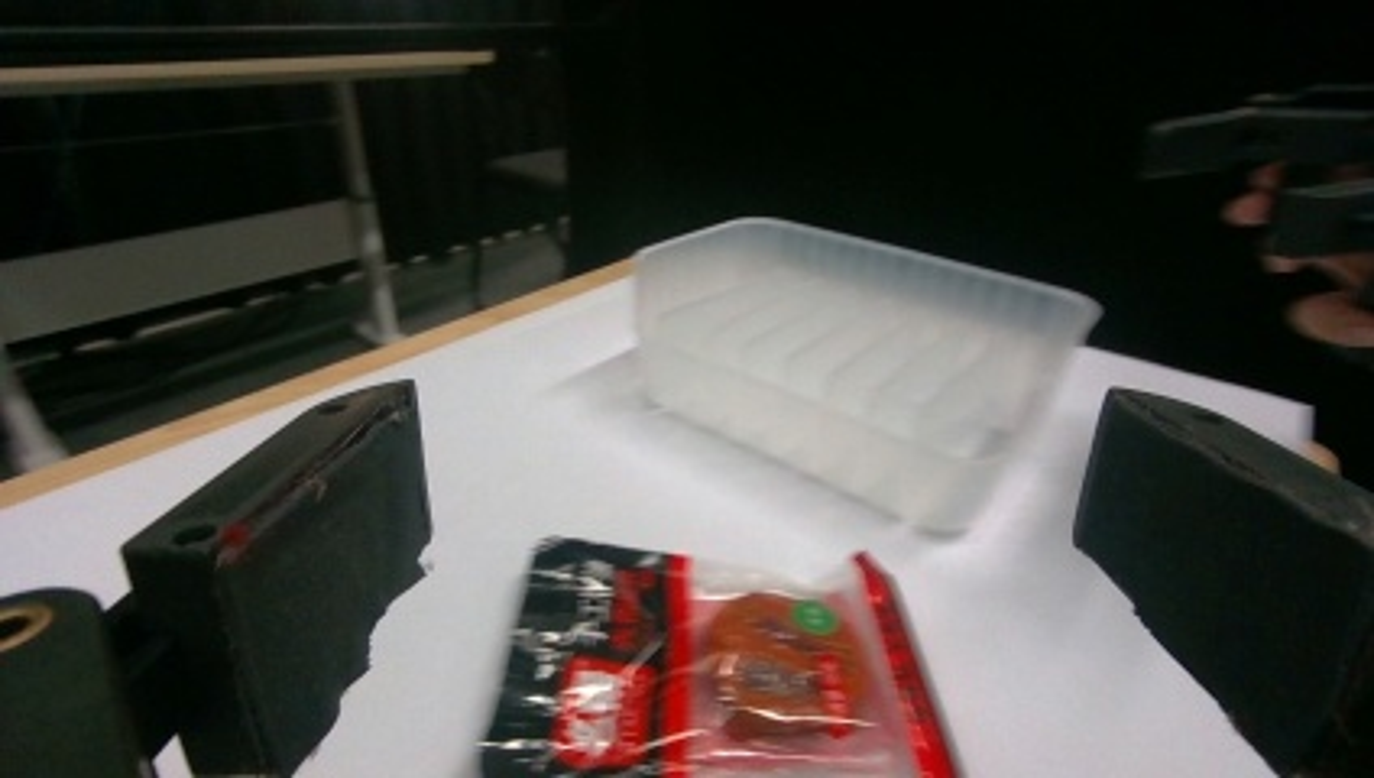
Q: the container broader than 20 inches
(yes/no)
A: no
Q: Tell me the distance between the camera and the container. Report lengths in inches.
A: 14.9 inches
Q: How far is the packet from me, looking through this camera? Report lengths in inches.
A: 9.8 inches
